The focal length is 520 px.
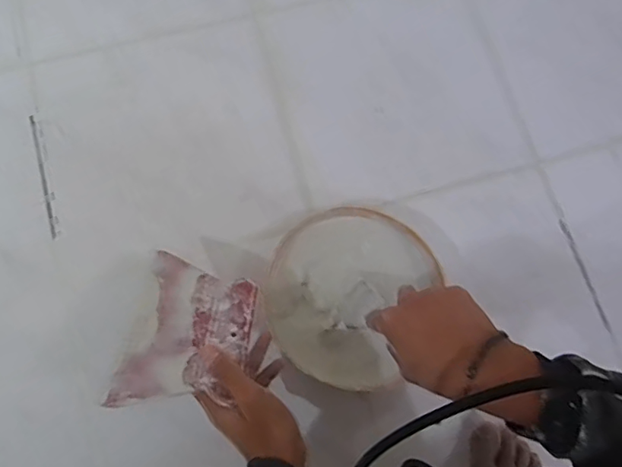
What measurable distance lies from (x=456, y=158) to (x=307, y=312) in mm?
270

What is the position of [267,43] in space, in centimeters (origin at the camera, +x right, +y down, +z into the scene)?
(-5.8, -25.2, 67.7)

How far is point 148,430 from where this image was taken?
574 mm

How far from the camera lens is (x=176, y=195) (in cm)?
63.6

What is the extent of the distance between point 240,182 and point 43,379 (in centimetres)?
31.3

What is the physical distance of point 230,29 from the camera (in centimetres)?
67.4

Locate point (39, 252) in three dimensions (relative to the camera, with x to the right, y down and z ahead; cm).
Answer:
(-32.0, 2.2, 60.0)

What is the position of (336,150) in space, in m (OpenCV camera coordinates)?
(0.032, -0.105, 0.654)

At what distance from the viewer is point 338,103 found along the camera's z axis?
66.7cm

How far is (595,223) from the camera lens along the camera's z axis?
65.9cm

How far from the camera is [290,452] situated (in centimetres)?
43.9

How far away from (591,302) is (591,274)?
33mm

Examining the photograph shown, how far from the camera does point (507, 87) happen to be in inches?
27.14

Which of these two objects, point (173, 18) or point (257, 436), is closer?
point (257, 436)

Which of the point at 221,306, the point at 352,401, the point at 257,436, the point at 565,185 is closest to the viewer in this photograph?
the point at 257,436

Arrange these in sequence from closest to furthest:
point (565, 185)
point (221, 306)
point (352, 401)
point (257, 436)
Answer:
point (257, 436)
point (221, 306)
point (352, 401)
point (565, 185)

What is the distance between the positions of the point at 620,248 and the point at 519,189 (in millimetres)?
140

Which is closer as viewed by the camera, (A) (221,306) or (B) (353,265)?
(A) (221,306)

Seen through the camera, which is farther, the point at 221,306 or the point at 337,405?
the point at 337,405

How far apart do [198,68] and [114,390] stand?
0.411 metres

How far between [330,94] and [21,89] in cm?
39.3

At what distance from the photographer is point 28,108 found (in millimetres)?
633

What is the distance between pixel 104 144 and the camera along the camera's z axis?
63.7 cm
